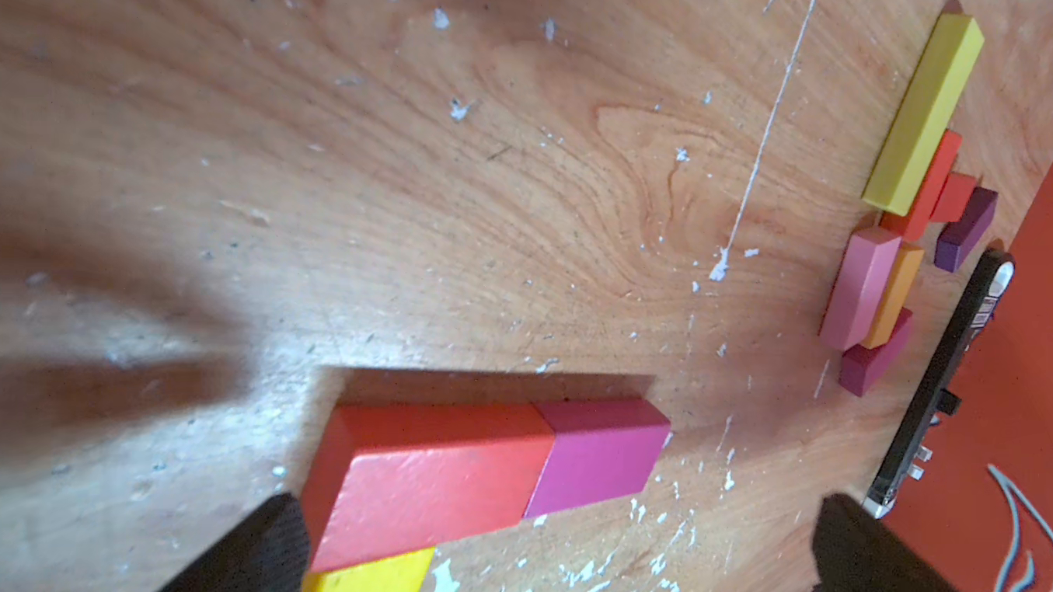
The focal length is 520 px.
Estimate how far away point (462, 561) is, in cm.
16.6
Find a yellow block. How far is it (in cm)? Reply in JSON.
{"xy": [955, 43], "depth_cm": 24.2}
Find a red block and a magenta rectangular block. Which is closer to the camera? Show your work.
Red block: at (421, 474), depth ≈ 12.2 cm
Magenta rectangular block: at (608, 435), depth ≈ 16.5 cm
Depths: 12.2 < 16.5
Closer: red block
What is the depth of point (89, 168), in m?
0.08
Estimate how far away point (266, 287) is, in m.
0.10
